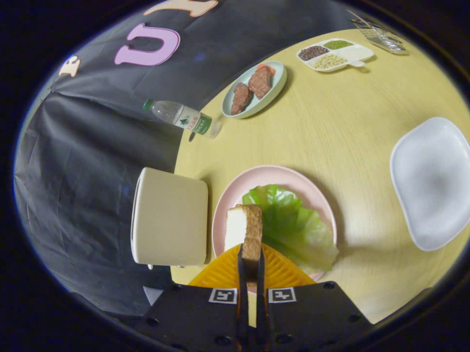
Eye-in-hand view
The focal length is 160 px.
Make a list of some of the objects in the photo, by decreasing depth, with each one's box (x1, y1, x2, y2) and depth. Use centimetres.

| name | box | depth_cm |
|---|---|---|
| brown meat patty | [231, 83, 253, 115] | 35.7 |
| plastic water bottle | [143, 99, 221, 138] | 33.5 |
| brown meat patty | [248, 66, 272, 99] | 32.1 |
| white divided dish | [222, 61, 287, 119] | 25.5 |
| pink plate | [212, 165, 337, 257] | 17.9 |
| green lettuce leaf | [242, 184, 338, 274] | 17.2 |

